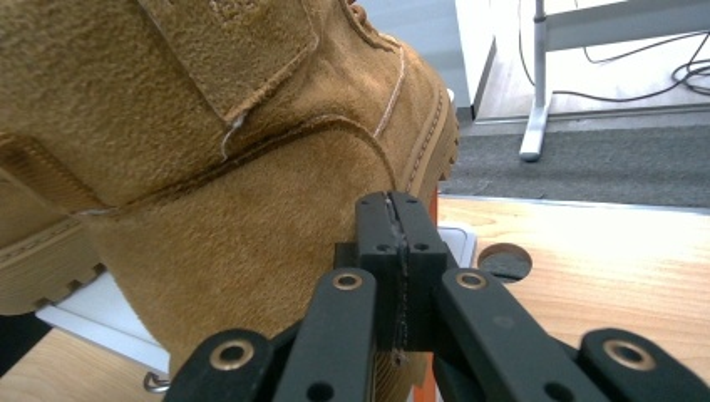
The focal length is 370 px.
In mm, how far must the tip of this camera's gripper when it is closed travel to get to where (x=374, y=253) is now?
35

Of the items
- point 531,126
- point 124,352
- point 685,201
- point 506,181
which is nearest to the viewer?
point 124,352

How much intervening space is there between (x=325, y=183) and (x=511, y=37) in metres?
2.42

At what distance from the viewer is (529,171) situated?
132.3 cm

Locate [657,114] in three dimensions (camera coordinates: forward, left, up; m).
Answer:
(1.329, -1.117, 0.315)

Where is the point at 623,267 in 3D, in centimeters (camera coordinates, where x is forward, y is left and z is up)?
(31.4, -23.4, -5.8)

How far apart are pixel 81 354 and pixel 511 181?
50.42 inches

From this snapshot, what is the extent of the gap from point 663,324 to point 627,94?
5.154ft

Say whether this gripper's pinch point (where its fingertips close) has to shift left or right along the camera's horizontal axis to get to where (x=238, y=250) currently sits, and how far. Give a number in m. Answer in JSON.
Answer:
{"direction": "left", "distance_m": 0.047}

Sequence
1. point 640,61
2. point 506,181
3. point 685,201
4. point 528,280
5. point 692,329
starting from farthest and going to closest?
point 640,61, point 506,181, point 685,201, point 528,280, point 692,329

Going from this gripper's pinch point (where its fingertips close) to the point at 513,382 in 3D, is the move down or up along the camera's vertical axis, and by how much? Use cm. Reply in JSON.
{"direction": "down", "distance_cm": 1.7}

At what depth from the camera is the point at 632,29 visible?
4.171 ft

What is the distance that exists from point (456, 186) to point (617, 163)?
533 mm

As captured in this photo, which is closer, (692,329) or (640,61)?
(692,329)

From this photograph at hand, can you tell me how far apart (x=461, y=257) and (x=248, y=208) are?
0.29 m

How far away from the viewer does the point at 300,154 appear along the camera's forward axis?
0.413 ft

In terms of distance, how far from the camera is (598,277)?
0.31 m

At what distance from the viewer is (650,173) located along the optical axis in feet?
3.77

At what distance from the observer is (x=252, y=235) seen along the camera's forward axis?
0.397 feet

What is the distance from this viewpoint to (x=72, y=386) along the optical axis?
16.34 inches

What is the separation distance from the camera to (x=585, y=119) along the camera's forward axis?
4.717 ft

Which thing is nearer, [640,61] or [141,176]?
[141,176]

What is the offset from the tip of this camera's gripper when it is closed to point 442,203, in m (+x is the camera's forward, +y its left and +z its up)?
(0.331, -0.099, 0.003)

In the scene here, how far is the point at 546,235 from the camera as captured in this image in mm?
362

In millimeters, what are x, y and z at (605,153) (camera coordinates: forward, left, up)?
(1276, -888, 166)

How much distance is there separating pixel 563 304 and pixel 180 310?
0.31 metres

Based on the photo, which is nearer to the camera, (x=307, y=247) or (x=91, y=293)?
(x=307, y=247)
